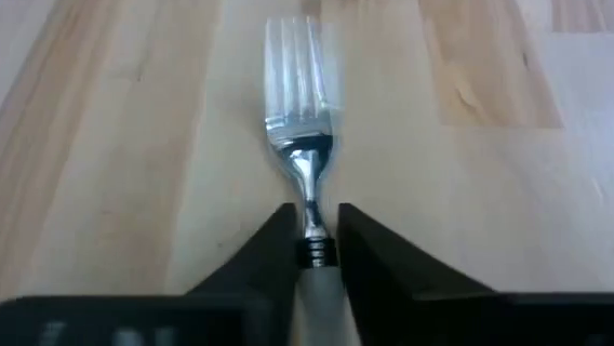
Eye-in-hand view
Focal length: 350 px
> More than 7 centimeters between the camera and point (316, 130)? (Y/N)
Y
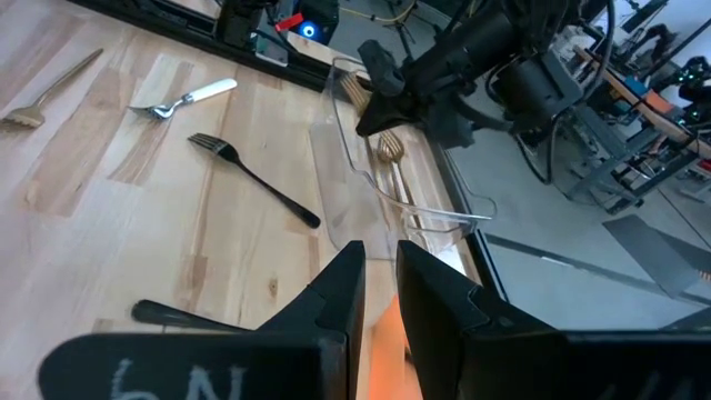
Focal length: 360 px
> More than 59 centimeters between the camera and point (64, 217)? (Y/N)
N
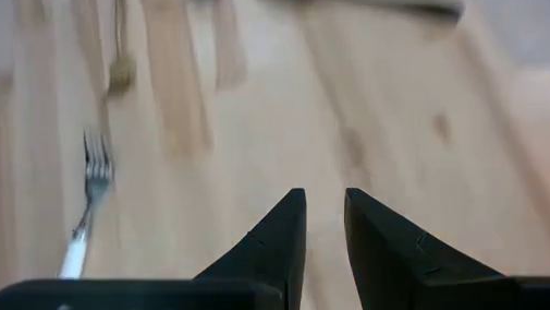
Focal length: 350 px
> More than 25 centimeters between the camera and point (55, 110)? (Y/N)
Y
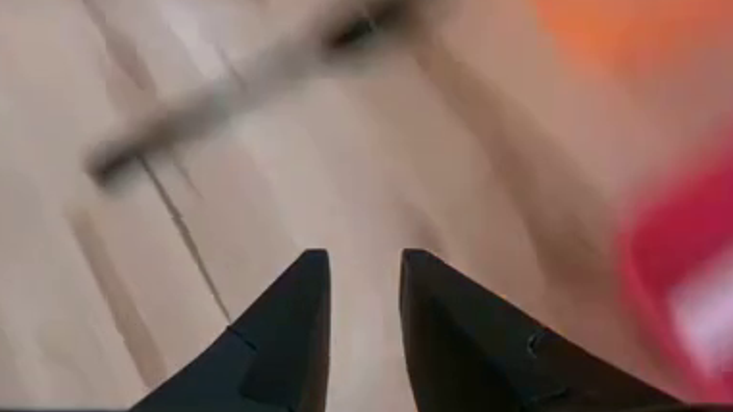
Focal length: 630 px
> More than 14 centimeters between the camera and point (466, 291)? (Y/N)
N
